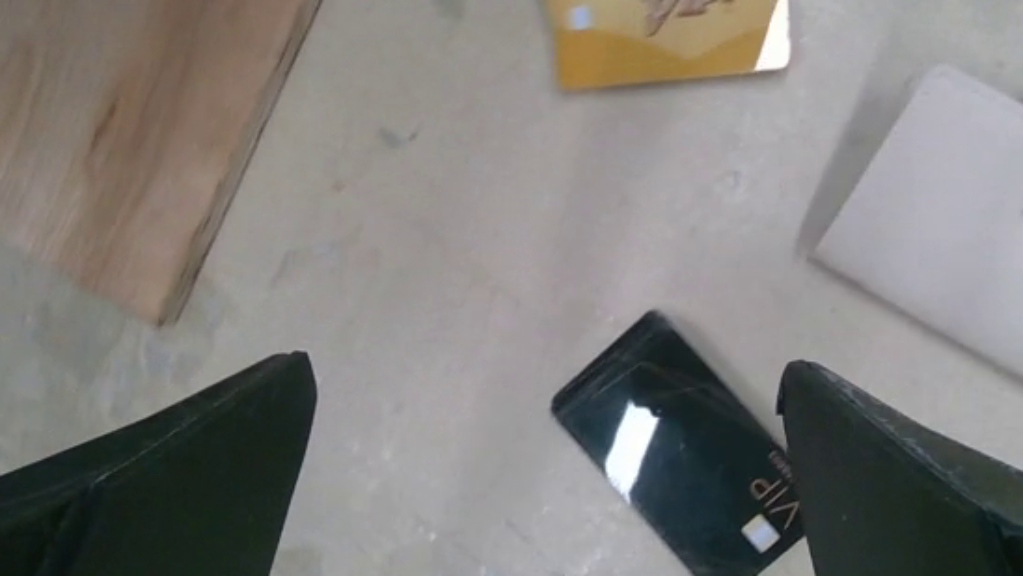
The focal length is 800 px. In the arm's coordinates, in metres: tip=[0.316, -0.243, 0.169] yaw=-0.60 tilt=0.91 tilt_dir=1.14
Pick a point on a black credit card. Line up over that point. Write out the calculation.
Black credit card: pixel (694, 463)
Spot straight below the gripper: (649, 333)
Gap right in the picture ≈ 0.017 m
Gap up in the picture ≈ -0.046 m
Picture right, in the arm's axes = (cos(yaw), sin(yaw)) = (cos(-0.60), sin(-0.60)) = (0.825, -0.565)
Picture up, in the arm's axes = (-sin(yaw), cos(yaw)) = (0.565, 0.825)
Move = gap right × picture right + gap up × picture up = 0.017 × (0.825, -0.565) + (-0.046) × (0.565, 0.825) = (-0.012, -0.048) m
Goal = tip + move = (0.316, -0.243) + (-0.012, -0.048) = (0.304, -0.291) m
Distance to move = √((-0.012)² + (-0.048)²) = 0.049 m
Lined up already (within 0.02 m)? 0.049 ≥ 0.02, so no
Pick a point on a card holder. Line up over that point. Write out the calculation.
Card holder: pixel (1007, 230)
Spot straight below the gripper: (649, 333)
Gap right in the picture ≈ 0.118 m
Gap up in the picture ≈ 0.036 m
Picture right, in the arm's axes = (cos(yaw), sin(yaw)) = (cos(-0.60), sin(-0.60)) = (0.825, -0.565)
Picture up, in the arm's axes = (-sin(yaw), cos(yaw)) = (0.565, 0.825)
Move = gap right × picture right + gap up × picture up = 0.118 × (0.825, -0.565) + 0.036 × (0.565, 0.825) = (0.118, -0.037) m
Goal = tip + move = (0.316, -0.243) + (0.118, -0.037) = (0.434, -0.280) m
Distance to move = √(0.118² + (-0.037)²) = 0.124 m
Lined up already (within 0.02 m)? 0.124 ≥ 0.02, so no
